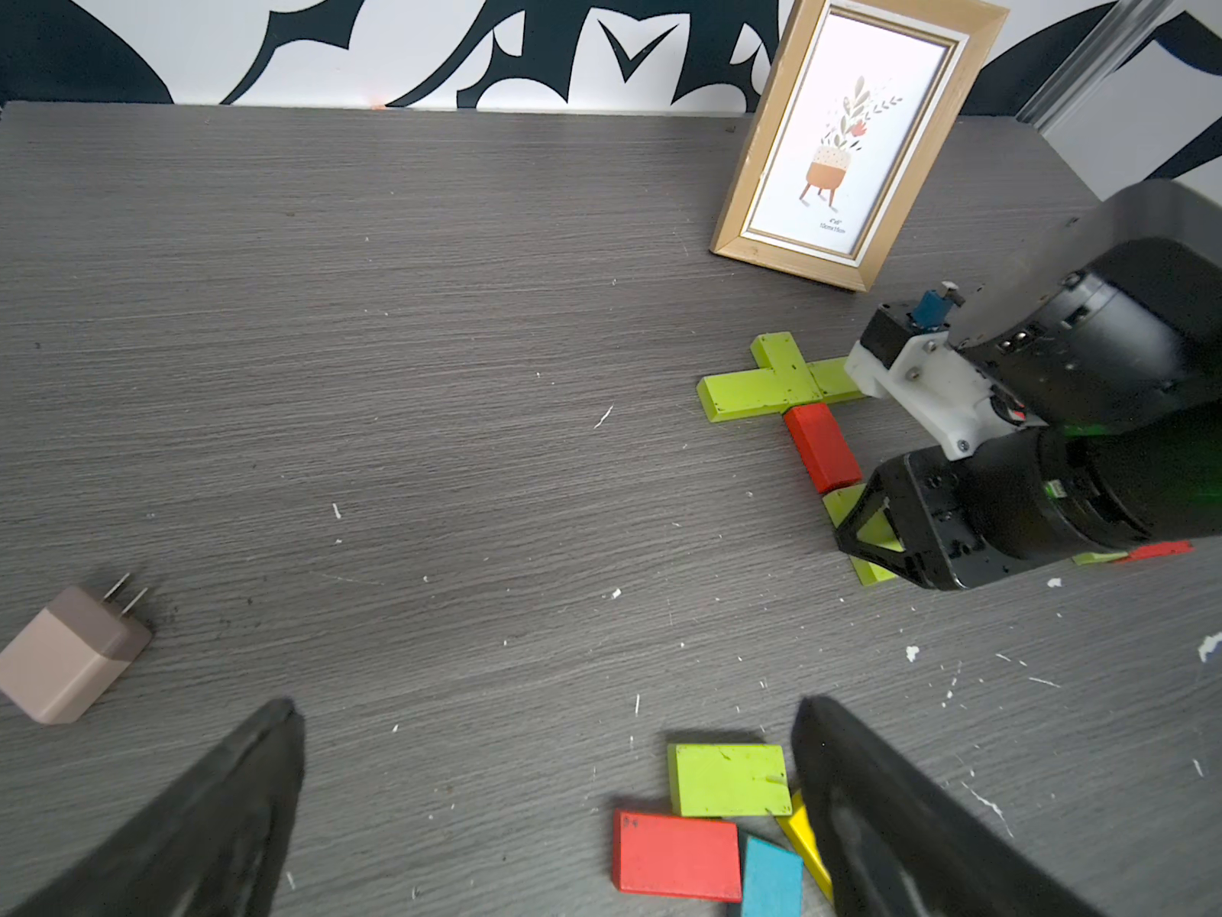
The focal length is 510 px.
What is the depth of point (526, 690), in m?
0.28
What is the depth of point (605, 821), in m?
0.26
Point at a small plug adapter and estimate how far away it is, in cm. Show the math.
Location: (67, 654)
Endpoints: (43, 609), (114, 679)
Apparent size = √((114 − 43)² + (679 − 609)²) = 100 px
Physical size ≈ 4.6 cm
Depth = focal length × physical size ÷ apparent size = 510 × 4.6 ÷ 100 = 23.5 cm
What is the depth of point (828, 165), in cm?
40.2
